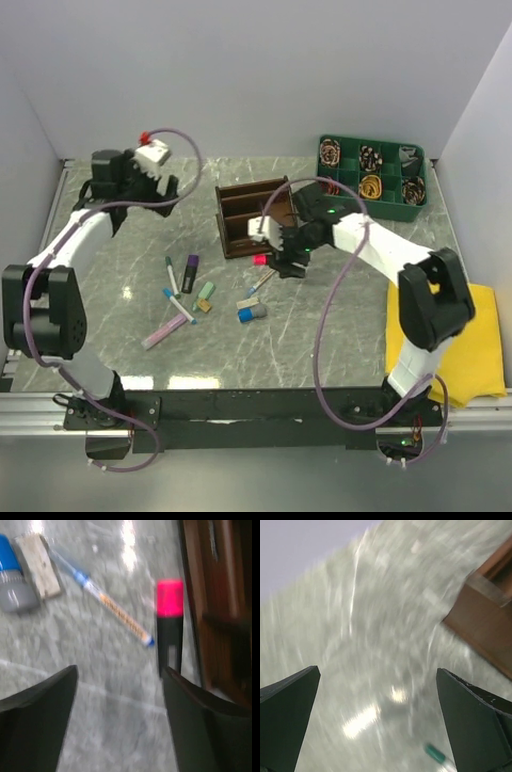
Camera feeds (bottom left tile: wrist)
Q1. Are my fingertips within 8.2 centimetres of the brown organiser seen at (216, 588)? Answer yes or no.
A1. no

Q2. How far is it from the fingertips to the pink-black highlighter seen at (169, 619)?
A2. 8.6 centimetres away.

